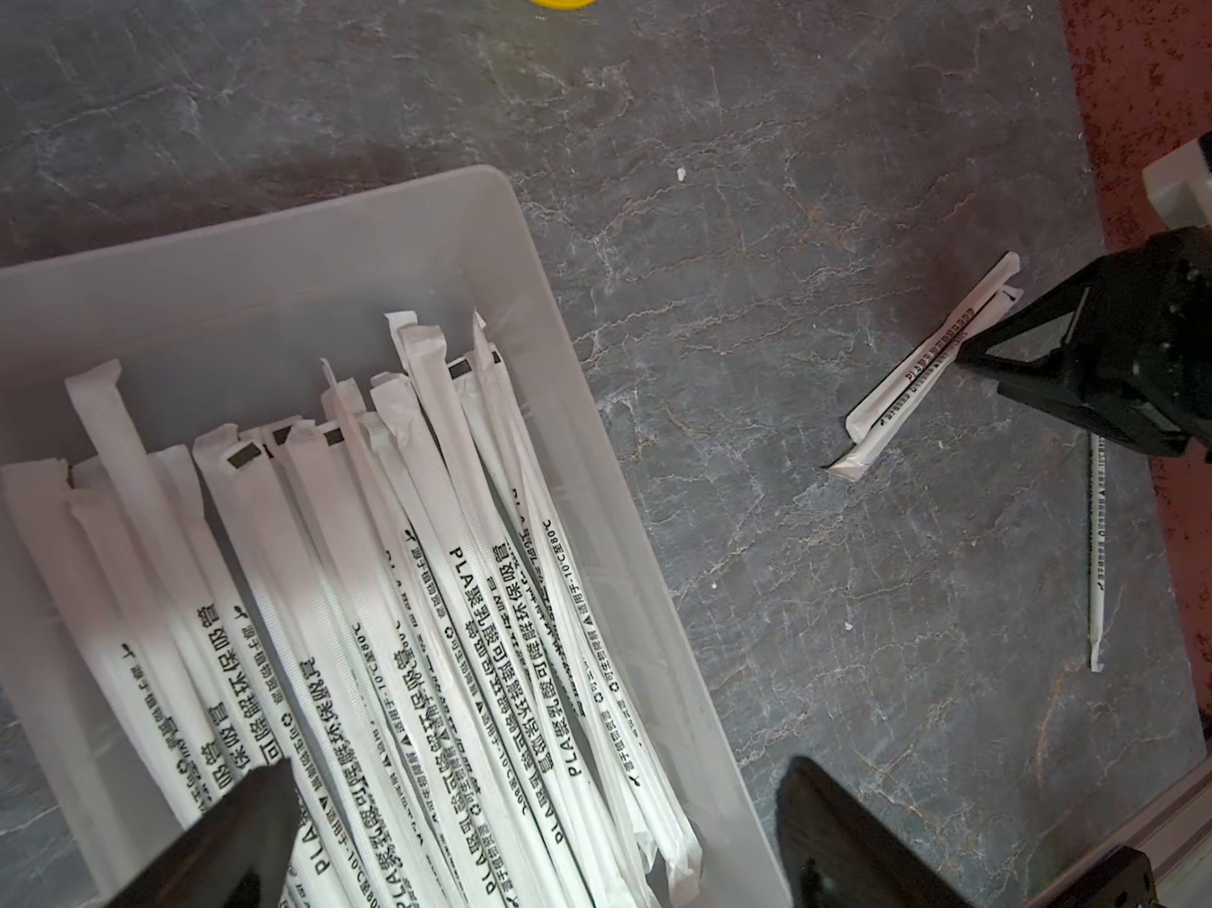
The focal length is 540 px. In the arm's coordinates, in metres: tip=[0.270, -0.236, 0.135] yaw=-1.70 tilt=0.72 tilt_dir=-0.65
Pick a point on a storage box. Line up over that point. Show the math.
Storage box: at (218, 307)
Going straight down, the gripper lands at: (410, 670)
Offset right in the image ≈ -0.070 m
Offset up in the image ≈ 0.121 m
Image right, in the arm's axes = (cos(yaw), sin(yaw)) = (cos(-1.70), sin(-1.70)) = (-0.129, -0.992)
Image up, in the arm's axes = (-sin(yaw), cos(yaw)) = (0.992, -0.129)
Move = offset right × image right + offset up × image up = -0.070 × (-0.129, -0.992) + 0.121 × (0.992, -0.129) = (0.129, 0.054) m
Target = tip + move = (0.270, -0.236) + (0.129, 0.054) = (0.399, -0.182) m
Length of the move = √(0.129² + 0.054²) = 0.140 m
Lined up before moving (within 0.02 m)? 0.140 ≥ 0.02, so no
